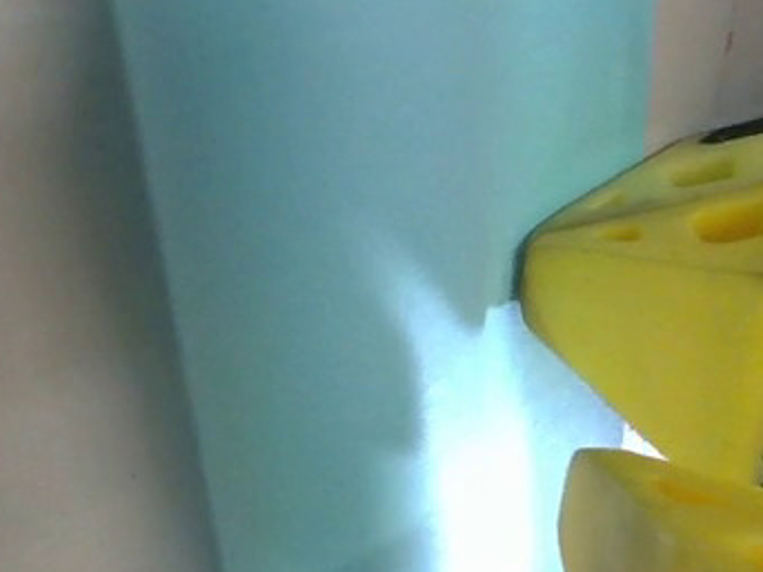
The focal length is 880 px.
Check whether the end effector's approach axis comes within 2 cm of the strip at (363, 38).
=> No
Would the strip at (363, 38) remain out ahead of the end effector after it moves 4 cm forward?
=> No
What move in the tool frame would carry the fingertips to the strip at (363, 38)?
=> Right: 1.1 cm, up: 4.2 cm, forward: 2.9 cm
